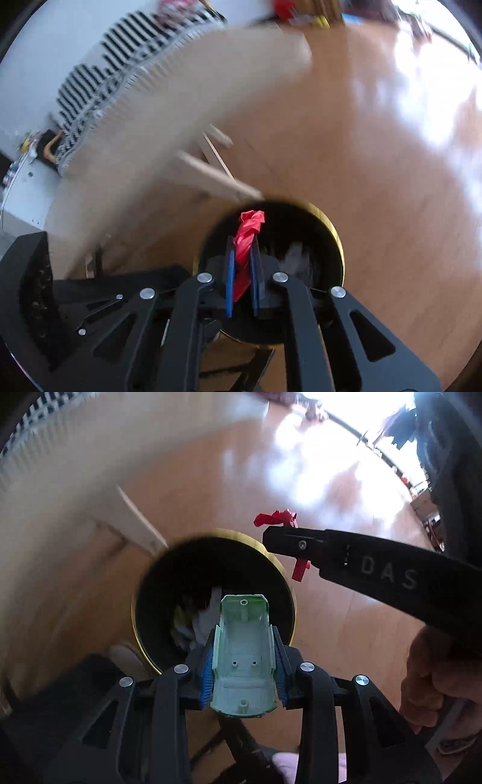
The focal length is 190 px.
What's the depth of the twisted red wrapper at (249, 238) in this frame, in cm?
11.3 centimeters.
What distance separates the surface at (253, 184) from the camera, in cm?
65.5 centimeters.
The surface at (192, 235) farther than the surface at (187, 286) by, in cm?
49.0 centimeters.
